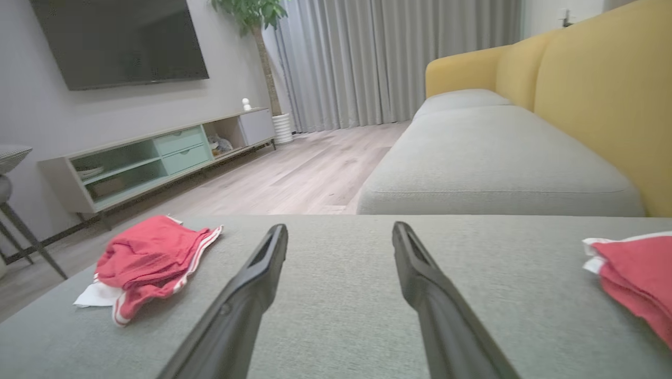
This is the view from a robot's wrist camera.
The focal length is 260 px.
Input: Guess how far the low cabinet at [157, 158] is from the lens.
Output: roughly 1.91 m
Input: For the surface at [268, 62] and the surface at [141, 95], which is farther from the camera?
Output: the surface at [268, 62]
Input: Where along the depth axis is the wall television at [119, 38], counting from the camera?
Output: roughly 1.93 m
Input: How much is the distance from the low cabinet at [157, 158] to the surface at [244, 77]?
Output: roughly 1.69 m
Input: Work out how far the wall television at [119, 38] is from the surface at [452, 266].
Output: roughly 2.67 m
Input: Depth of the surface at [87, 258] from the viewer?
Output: roughly 1.31 m
